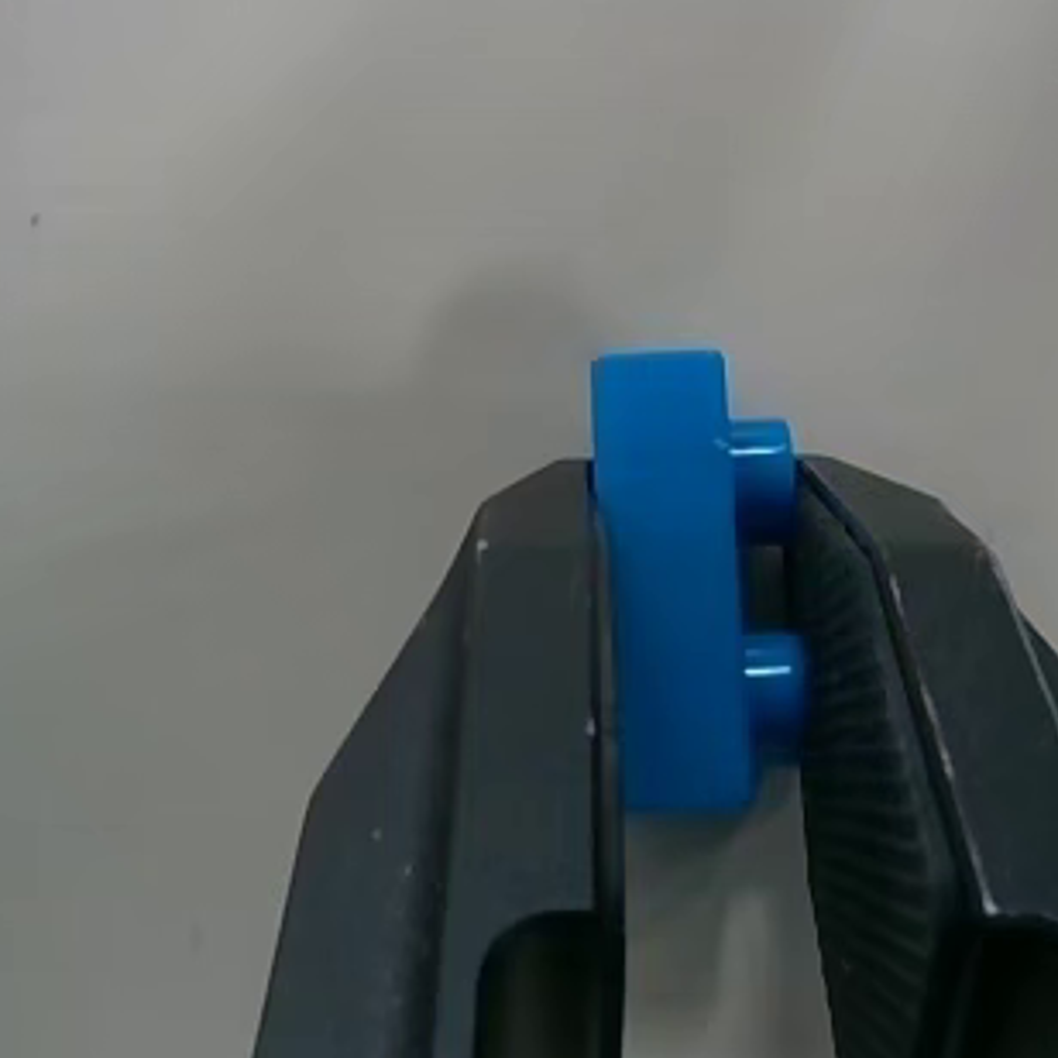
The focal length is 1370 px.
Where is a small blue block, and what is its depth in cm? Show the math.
Position in the image: (668, 589)
Opposite edges: (688, 351), (711, 815)
Size in the image = √((711 - 688)² + (815 - 351)²) = 465 px
Physical size ≈ 3.1 cm
Distance = focal length × physical size / size in the image = 1370 × 3.1 / 465 = 9.1 cm
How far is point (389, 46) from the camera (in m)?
0.12
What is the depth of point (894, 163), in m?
0.12
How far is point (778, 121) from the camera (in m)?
0.12
